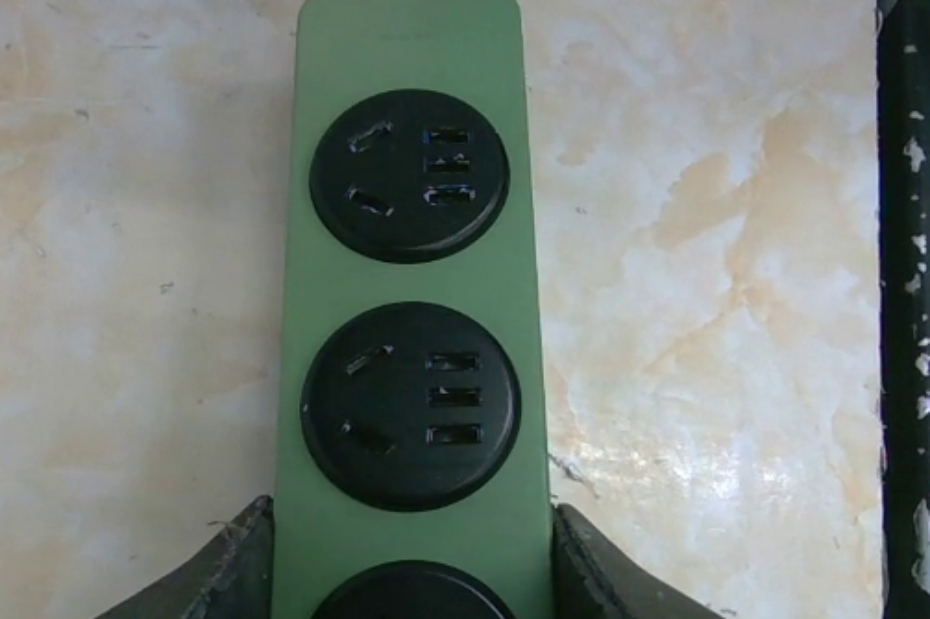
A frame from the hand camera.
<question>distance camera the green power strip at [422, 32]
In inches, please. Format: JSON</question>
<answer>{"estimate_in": 6.2}</answer>
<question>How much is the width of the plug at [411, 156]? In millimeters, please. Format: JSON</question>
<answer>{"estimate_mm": 36}</answer>
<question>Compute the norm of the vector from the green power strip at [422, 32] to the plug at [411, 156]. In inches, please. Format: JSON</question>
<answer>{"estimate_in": 1.2}</answer>
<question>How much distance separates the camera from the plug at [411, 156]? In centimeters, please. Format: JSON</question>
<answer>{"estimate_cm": 14.7}</answer>
